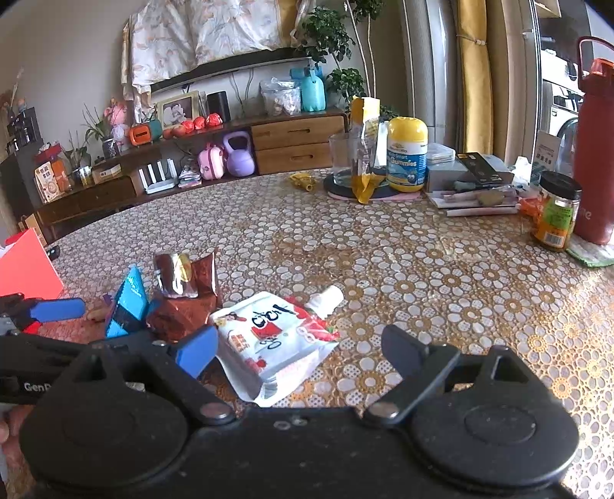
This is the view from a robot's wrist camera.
Has the surface at 90,150 got more than 100 centimetres of space between it and the camera?
Yes.
Is the distance from the camera to the surface at 262,321 smaller than the distance from the camera to the surface at 327,121?
Yes.
Length of the straight line joining the surface at 312,224 and the surface at 256,19? Roughly is fine. Don't use digits.
One hundred fifty-eight centimetres.
closer to camera: the surface at 312,224 or the surface at 256,19?
The surface at 312,224.
Estimate the distance between the camera and the surface at 227,169. Roughly is fine. Don't use digits.
One hundred fifty-six centimetres.
Distance of the surface at 281,32 from the lens? Roughly is fine. Don't use digits.
One hundred twenty-four centimetres.
